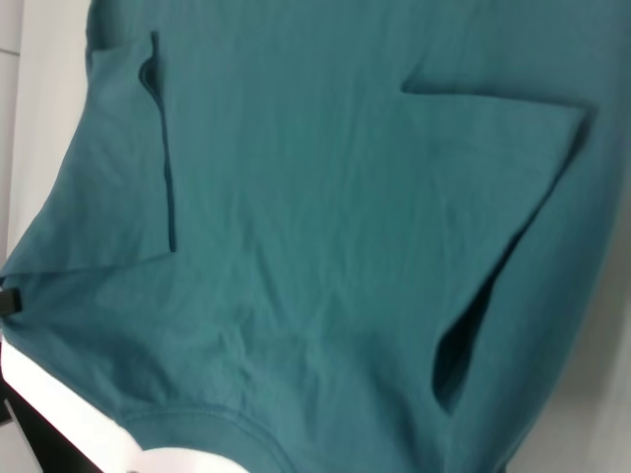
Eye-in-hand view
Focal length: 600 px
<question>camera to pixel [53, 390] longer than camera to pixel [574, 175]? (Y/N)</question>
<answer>Y</answer>
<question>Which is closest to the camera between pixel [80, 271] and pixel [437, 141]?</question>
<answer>pixel [437, 141]</answer>
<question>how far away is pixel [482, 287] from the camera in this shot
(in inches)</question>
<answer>9.5 inches</answer>
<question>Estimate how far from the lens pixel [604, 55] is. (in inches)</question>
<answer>8.2 inches</answer>
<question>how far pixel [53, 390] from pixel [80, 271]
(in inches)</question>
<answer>8.7 inches</answer>
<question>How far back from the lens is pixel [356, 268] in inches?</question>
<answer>11.8 inches</answer>
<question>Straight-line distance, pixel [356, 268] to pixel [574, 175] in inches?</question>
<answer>4.6 inches</answer>
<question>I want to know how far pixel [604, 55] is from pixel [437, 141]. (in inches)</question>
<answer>3.0 inches</answer>
